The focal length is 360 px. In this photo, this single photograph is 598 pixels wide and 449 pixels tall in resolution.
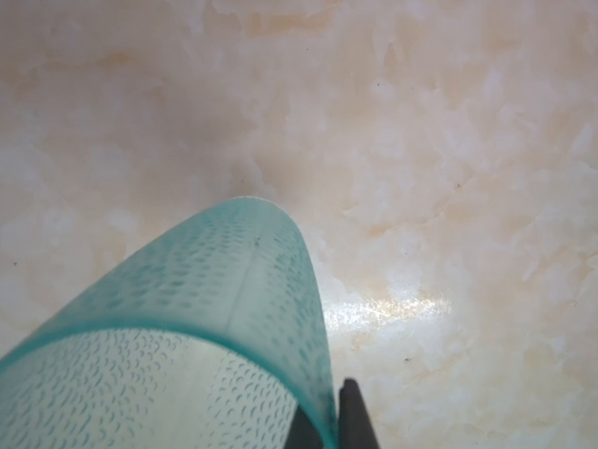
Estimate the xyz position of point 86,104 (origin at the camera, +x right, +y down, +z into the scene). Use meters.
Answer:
(-0.118, -0.064, 0.207)

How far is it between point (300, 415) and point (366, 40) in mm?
201

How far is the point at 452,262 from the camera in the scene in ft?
0.822

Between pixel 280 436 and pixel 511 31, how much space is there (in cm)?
25.6

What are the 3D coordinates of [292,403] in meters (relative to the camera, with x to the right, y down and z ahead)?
(-0.001, 0.055, 0.127)

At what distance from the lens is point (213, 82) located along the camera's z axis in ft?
0.692

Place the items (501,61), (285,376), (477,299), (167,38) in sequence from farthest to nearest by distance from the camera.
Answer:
(477,299), (501,61), (167,38), (285,376)

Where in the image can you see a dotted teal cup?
(160, 375)

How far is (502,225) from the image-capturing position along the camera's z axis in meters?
0.249

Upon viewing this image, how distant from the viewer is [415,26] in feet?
0.706

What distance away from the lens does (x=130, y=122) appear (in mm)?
211

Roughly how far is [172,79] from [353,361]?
20.6cm

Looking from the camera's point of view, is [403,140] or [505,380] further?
[505,380]

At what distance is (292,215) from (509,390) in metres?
0.214

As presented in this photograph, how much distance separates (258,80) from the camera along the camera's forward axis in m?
0.213

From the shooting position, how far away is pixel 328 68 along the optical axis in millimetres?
215

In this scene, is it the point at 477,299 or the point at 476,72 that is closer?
the point at 476,72

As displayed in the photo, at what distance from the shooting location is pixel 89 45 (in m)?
0.201
